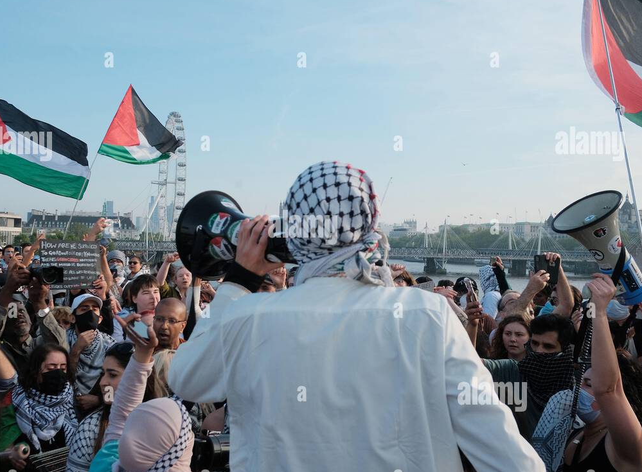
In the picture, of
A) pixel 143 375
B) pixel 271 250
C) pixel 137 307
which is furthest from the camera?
pixel 137 307

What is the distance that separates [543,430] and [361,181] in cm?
191

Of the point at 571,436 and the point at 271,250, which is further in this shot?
the point at 571,436

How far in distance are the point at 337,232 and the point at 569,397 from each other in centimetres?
192

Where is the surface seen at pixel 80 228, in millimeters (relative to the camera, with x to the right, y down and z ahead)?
(-27406, -868, 68773)

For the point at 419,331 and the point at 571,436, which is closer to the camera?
the point at 419,331

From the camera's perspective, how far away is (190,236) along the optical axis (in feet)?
6.86

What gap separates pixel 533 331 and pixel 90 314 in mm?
3310

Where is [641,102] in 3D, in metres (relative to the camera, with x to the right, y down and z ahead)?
(3.61, -1.51, 7.07)

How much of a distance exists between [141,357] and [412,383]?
151cm

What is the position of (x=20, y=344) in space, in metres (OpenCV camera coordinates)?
(-2.24, 0.81, 4.47)

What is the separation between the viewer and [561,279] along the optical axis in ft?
16.4

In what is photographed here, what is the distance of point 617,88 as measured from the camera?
7135mm

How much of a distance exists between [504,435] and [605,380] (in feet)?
3.56

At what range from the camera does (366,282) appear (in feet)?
5.39

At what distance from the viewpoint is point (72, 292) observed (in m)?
7.27

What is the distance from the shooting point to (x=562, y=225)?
356cm

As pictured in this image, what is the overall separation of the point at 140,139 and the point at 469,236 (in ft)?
186

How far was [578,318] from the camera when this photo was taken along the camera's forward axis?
456cm

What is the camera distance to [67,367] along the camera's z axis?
356 centimetres

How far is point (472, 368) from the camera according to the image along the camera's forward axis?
4.90ft

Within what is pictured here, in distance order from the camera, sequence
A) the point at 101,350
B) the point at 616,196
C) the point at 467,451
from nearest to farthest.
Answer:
1. the point at 467,451
2. the point at 616,196
3. the point at 101,350
